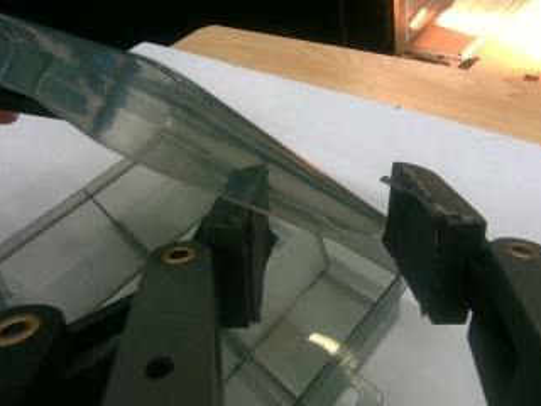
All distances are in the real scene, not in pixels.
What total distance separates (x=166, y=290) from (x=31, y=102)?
0.602 feet

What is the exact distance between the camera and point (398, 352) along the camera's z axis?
0.16m

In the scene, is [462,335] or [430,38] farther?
[430,38]

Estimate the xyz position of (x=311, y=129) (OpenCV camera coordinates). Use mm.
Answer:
(34, -59, 292)

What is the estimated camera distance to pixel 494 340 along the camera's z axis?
0.07 metres

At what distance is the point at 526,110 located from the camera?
0.887 ft

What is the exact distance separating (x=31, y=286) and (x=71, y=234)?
0.05 m

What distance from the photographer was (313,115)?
0.30 metres

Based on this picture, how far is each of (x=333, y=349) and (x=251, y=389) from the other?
0.04m

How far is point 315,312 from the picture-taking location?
0.19 m

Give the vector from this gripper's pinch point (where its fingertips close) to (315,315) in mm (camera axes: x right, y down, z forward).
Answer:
(5, 51, 75)

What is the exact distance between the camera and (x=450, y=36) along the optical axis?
1605mm

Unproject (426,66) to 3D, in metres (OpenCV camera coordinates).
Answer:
(0.153, -0.133, 0.347)

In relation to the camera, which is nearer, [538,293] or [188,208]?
[538,293]

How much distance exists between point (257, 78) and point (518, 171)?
254 mm

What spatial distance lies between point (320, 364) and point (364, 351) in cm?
2.1

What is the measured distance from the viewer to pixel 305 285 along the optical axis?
19.5cm

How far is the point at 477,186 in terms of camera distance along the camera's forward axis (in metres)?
0.21

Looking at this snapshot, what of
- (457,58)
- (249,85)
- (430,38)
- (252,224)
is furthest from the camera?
(430,38)

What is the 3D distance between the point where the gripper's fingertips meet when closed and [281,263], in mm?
66

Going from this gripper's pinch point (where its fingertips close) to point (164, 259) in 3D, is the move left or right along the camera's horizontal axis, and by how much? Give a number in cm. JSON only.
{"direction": "left", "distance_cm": 3.9}

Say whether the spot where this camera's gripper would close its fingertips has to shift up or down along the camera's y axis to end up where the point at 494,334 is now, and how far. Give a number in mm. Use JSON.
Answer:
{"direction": "down", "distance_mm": 18}

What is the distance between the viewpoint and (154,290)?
65 millimetres

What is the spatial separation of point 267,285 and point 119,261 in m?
0.10

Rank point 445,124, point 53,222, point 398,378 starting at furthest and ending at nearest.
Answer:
point 445,124 > point 53,222 > point 398,378

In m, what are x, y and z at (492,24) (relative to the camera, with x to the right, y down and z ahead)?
(1.015, -0.817, 1.586)

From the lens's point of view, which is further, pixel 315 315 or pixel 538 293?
pixel 315 315
